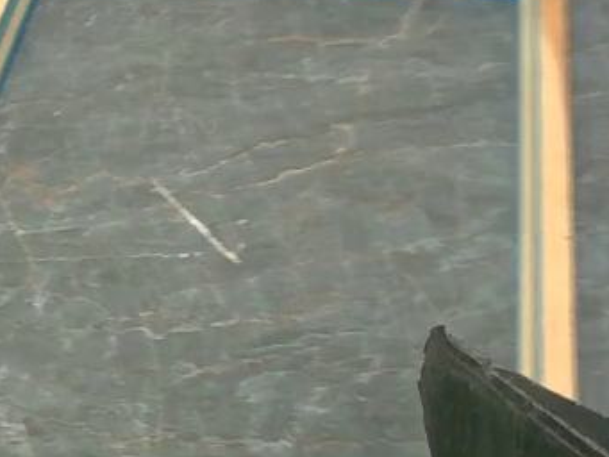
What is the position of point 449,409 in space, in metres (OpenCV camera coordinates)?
(0.024, 0.031, 0.134)

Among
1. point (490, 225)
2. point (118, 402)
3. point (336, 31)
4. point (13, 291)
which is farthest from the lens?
point (336, 31)

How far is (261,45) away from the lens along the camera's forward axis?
0.463 m

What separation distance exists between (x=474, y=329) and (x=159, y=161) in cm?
18.5

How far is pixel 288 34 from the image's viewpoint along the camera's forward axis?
0.468m

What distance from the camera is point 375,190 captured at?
41.3 cm

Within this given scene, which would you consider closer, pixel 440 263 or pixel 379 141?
pixel 440 263

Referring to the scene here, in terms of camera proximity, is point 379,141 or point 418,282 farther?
point 379,141

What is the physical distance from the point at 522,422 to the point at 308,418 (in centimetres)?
25.4

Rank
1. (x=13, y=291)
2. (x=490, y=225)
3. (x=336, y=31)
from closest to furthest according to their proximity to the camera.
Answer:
(x=13, y=291)
(x=490, y=225)
(x=336, y=31)

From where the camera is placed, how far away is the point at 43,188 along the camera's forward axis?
0.408m

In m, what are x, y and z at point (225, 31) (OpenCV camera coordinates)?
(-0.048, -0.118, 0.468)

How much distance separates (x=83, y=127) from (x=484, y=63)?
0.759 ft

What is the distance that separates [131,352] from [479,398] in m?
0.269

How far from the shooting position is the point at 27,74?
1.474 ft

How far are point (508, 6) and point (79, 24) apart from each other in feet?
0.849

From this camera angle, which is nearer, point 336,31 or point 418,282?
point 418,282

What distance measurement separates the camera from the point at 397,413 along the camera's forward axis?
1.156 feet

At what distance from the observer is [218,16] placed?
47.4cm

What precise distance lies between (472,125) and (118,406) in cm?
24.0

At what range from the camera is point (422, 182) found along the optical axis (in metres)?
0.417

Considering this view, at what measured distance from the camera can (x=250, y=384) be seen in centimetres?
35.7

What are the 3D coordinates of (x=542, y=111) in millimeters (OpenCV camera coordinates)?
(120, -60, 419)
